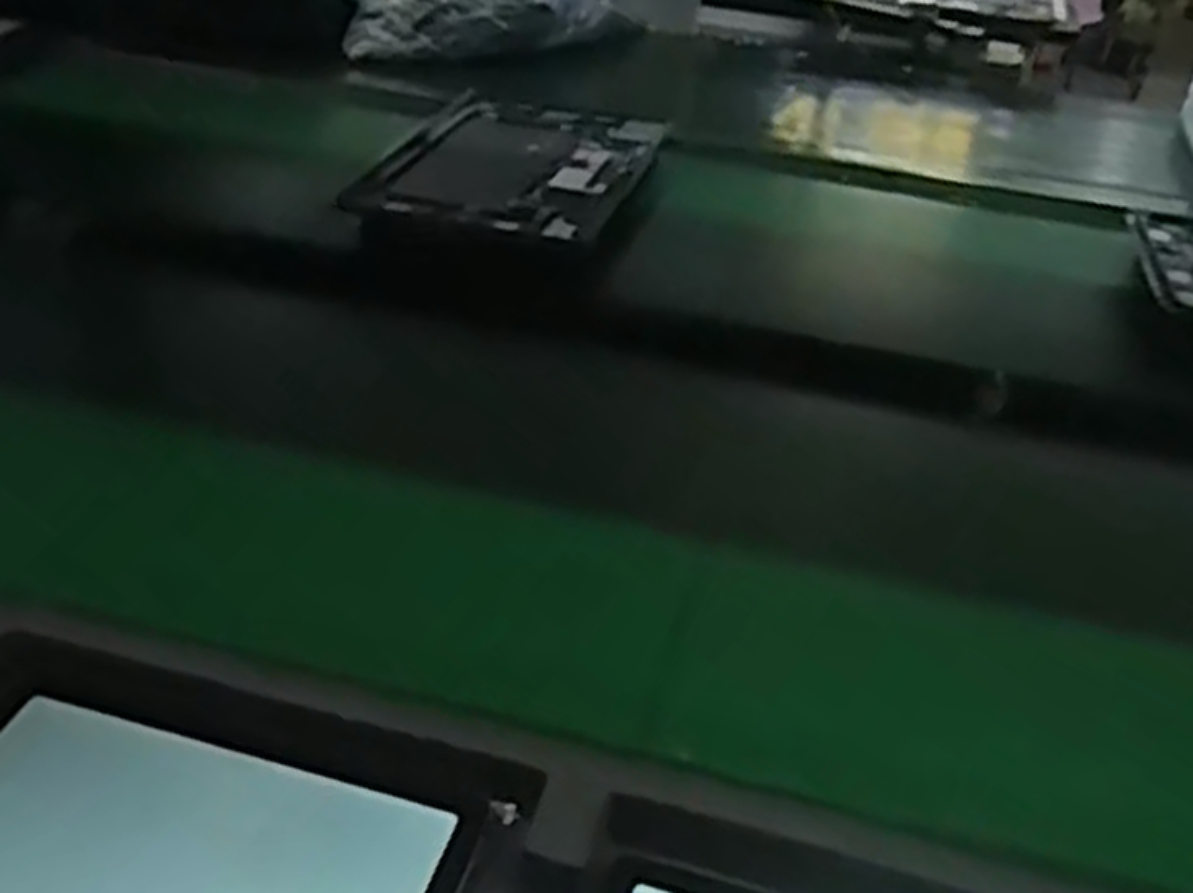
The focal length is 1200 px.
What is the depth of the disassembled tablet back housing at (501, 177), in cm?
85.2
